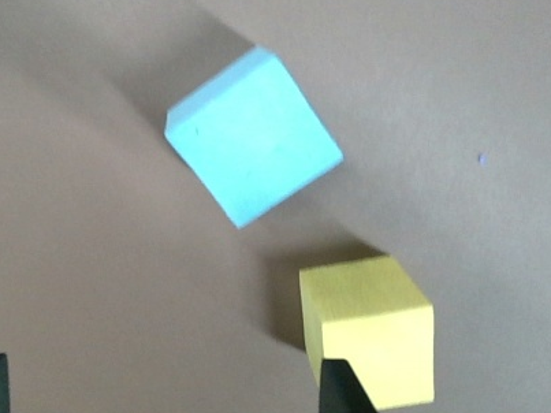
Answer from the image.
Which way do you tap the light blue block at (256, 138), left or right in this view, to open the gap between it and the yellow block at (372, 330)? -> Left.
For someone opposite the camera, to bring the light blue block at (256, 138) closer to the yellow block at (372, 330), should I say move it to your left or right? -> Left.
